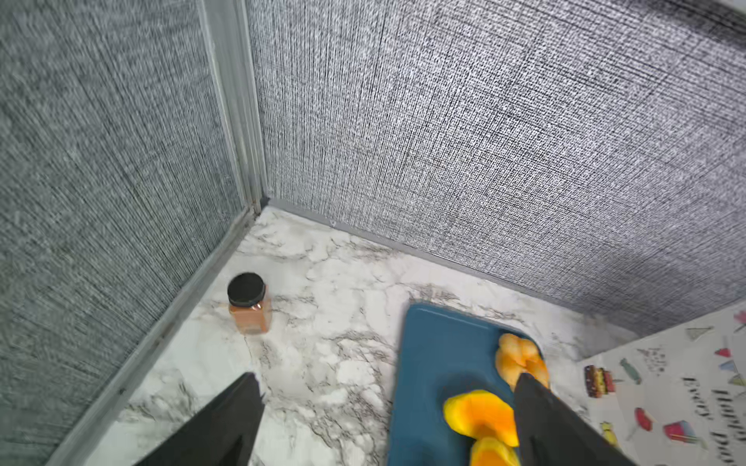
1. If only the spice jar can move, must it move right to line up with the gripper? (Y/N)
Y.
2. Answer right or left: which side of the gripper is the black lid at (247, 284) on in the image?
Left.
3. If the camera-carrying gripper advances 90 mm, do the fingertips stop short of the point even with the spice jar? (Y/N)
Y.
